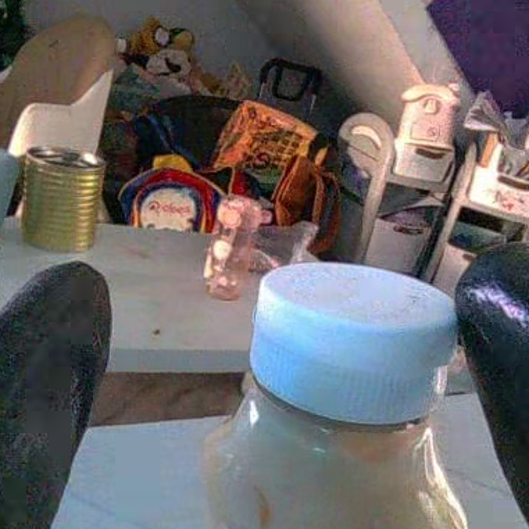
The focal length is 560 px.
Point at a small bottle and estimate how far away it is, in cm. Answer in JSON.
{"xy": [339, 472], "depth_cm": 8.8}
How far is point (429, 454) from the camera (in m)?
0.098
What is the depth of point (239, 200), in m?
0.987
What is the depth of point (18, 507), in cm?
6.6
